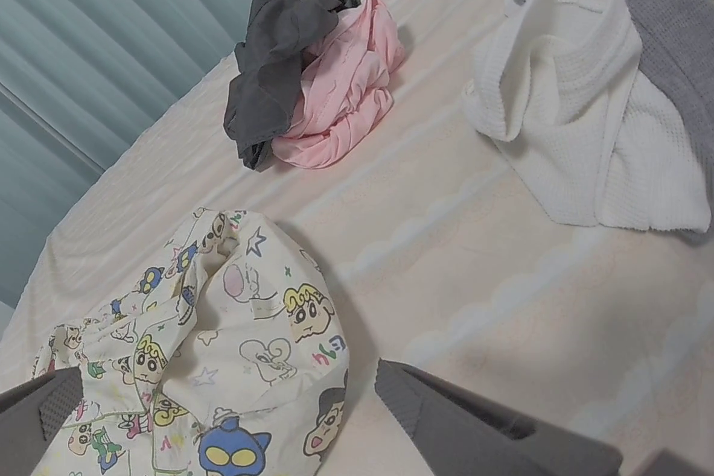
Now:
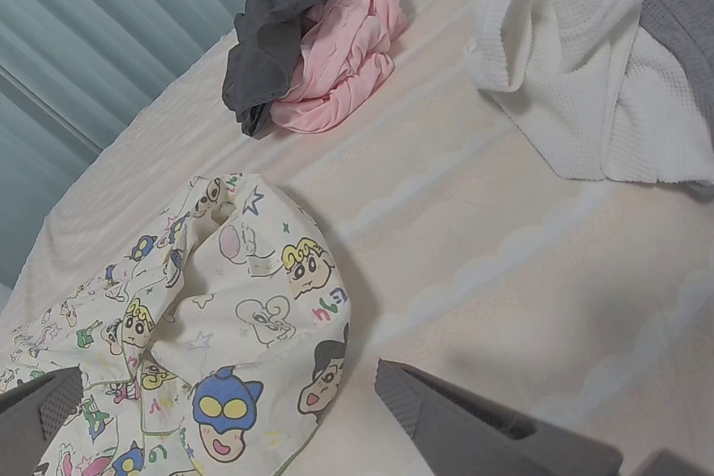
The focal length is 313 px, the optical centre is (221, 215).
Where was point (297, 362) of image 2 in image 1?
[302, 411]
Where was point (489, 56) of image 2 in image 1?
[488, 105]
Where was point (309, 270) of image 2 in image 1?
[309, 315]
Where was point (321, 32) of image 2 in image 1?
[321, 68]
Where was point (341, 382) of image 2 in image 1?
[342, 422]
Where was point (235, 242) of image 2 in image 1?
[238, 282]
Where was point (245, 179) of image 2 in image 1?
[248, 218]
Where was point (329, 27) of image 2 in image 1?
[329, 63]
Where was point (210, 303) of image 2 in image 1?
[215, 341]
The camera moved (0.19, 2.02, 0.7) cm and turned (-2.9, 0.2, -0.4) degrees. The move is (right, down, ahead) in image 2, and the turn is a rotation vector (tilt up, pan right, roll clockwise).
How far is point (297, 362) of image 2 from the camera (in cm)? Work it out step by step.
Match in image 1: (302, 411)
Lens distortion: too large to triangulate
Depth ≈ 14.3 cm
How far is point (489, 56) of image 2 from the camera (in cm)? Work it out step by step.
Match in image 1: (488, 105)
Lens distortion: too large to triangulate
Depth ≈ 13.4 cm
